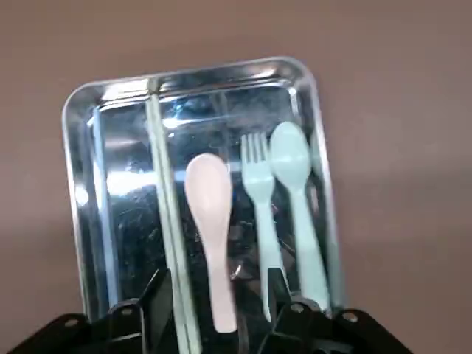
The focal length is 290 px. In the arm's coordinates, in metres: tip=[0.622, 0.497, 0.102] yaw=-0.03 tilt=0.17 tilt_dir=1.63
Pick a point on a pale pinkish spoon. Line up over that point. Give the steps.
Pale pinkish spoon: pixel (210, 200)
Going straight down, the gripper lands at: (229, 247)
Offset right in the picture ≈ -0.015 m
Offset up in the picture ≈ 0.041 m
Picture right, in the arm's axes = (cos(yaw), sin(yaw)) = (cos(-0.03), sin(-0.03)) = (1.000, -0.030)
Picture up, in the arm's axes = (-sin(yaw), cos(yaw)) = (0.030, 1.000)
Move = offset right · picture right + offset up · picture up = -0.015 · (1.000, -0.030) + 0.041 · (0.030, 1.000) = (-0.014, 0.041) m
Target = tip + move = (0.622, 0.497) + (-0.014, 0.041) = (0.608, 0.538) m
Distance to move = √((-0.014)² + 0.041²) = 0.043 m
Already lined up (within 0.02 m)? 0.043 ≥ 0.02, so no
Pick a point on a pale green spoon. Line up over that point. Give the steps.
Pale green spoon: pixel (291, 158)
Going straight down, the gripper lands at: (229, 247)
Offset right in the picture ≈ 0.053 m
Offset up in the picture ≈ 0.076 m
Picture right, in the arm's axes = (cos(yaw), sin(yaw)) = (cos(-0.03), sin(-0.03)) = (1.000, -0.030)
Picture up, in the arm's axes = (-sin(yaw), cos(yaw)) = (0.030, 1.000)
Move = offset right · picture right + offset up · picture up = 0.053 · (1.000, -0.030) + 0.076 · (0.030, 1.000) = (0.055, 0.074) m
Target = tip + move = (0.622, 0.497) + (0.055, 0.074) = (0.677, 0.571) m
Distance to move = √(0.055² + 0.074²) = 0.092 m
Already lined up (within 0.02 m)? 0.092 ≥ 0.02, so no
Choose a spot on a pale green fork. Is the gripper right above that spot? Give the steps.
Pale green fork: pixel (258, 178)
Going straight down, the gripper lands at: (229, 247)
Offset right in the picture ≈ 0.025 m
Offset up in the picture ≈ 0.059 m
Picture right, in the arm's axes = (cos(yaw), sin(yaw)) = (cos(-0.03), sin(-0.03)) = (1.000, -0.030)
Picture up, in the arm's axes = (-sin(yaw), cos(yaw)) = (0.030, 1.000)
Move = offset right · picture right + offset up · picture up = 0.025 · (1.000, -0.030) + 0.059 · (0.030, 1.000) = (0.027, 0.058) m
Target = tip + move = (0.622, 0.497) + (0.027, 0.058) = (0.649, 0.555) m
Distance to move = √(0.027² + 0.058²) = 0.064 m
Lined up (within 0.02 m)? 0.064 ≥ 0.02, so no
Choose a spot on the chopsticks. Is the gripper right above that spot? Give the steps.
Chopsticks: pixel (166, 222)
Going straight down, the gripper lands at: (229, 247)
Offset right in the picture ≈ -0.055 m
Offset up in the picture ≈ 0.021 m
Picture right, in the arm's axes = (cos(yaw), sin(yaw)) = (cos(-0.03), sin(-0.03)) = (1.000, -0.030)
Picture up, in the arm's axes = (-sin(yaw), cos(yaw)) = (0.030, 1.000)
Move = offset right · picture right + offset up · picture up = -0.055 · (1.000, -0.030) + 0.021 · (0.030, 1.000) = (-0.054, 0.023) m
Target = tip + move = (0.622, 0.497) + (-0.054, 0.023) = (0.568, 0.520) m
Distance to move = √((-0.054)² + 0.023²) = 0.059 m
Lined up (within 0.02 m)? 0.059 ≥ 0.02, so no
